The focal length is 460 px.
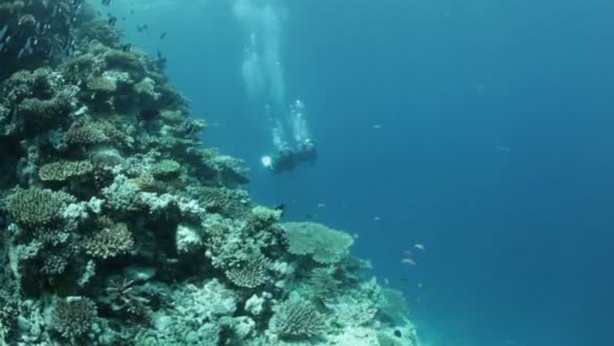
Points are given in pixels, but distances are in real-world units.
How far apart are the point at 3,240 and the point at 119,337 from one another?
2.83 metres

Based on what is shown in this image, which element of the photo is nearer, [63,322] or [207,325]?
[63,322]

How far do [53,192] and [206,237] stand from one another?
2.29 meters

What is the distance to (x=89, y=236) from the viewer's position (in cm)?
622

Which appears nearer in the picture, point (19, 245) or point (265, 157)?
point (19, 245)

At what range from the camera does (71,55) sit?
38.0 feet

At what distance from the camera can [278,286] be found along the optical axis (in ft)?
24.9

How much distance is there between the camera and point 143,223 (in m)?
7.10

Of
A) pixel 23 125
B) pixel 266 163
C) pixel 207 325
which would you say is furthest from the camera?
pixel 266 163

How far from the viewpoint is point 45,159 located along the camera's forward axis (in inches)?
289

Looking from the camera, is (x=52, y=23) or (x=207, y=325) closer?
(x=207, y=325)

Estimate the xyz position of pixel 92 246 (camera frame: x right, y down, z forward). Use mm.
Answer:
(-2867, 977, 6105)

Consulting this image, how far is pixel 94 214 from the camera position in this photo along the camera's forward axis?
6481 mm

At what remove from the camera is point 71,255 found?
19.3 ft

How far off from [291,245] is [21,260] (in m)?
5.64

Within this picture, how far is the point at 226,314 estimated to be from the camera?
6.63 meters

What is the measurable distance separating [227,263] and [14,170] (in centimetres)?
418

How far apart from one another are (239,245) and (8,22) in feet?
25.5

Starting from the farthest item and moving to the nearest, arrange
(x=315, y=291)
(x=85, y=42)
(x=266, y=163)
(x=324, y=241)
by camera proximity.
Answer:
(x=266, y=163) → (x=85, y=42) → (x=324, y=241) → (x=315, y=291)

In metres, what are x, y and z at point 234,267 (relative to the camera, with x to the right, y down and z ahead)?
(-1.14, 1.47, 7.14)

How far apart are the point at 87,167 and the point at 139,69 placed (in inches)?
282

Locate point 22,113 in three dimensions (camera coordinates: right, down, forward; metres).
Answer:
(-4.74, -0.99, 7.62)

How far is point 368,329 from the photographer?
869 centimetres
